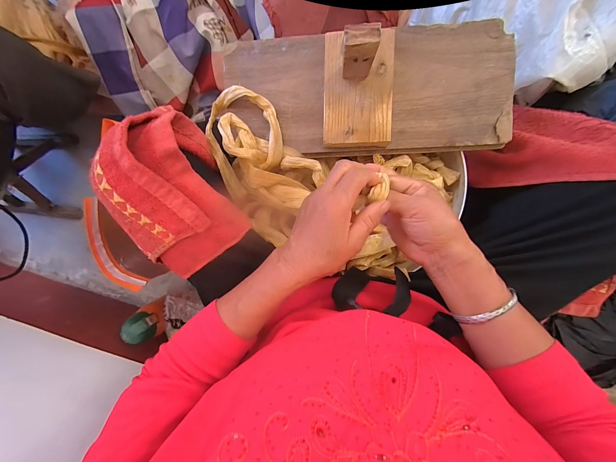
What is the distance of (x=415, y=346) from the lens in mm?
249

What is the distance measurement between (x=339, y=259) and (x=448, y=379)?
0.427 ft

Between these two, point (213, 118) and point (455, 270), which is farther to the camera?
point (213, 118)

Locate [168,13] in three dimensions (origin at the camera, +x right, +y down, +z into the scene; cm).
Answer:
(-27.2, -42.2, 51.3)

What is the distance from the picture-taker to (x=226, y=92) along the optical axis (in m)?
0.372

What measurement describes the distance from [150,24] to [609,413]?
0.855m

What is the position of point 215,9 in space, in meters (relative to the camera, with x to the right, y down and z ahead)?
(-0.181, -0.437, 0.519)

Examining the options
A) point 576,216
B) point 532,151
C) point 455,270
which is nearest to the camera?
point 455,270

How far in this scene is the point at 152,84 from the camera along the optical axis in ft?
1.886

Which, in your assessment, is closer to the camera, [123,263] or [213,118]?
[213,118]

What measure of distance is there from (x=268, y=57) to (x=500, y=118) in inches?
12.83

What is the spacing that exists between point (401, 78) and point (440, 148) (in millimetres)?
109

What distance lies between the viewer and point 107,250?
48.3cm

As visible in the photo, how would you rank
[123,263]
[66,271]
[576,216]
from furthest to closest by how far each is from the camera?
1. [66,271]
2. [123,263]
3. [576,216]

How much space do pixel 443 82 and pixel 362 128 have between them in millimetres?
125

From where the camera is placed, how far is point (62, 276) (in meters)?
0.796

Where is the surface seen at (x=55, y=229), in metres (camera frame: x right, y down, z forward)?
(-0.724, -0.005, 0.757)

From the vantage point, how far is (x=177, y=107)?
2.014 ft

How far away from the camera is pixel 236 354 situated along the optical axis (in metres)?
0.276

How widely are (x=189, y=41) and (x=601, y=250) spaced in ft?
2.421

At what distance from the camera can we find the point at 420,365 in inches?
8.78

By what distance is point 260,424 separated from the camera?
184mm

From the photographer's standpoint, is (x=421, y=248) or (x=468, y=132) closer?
(x=421, y=248)
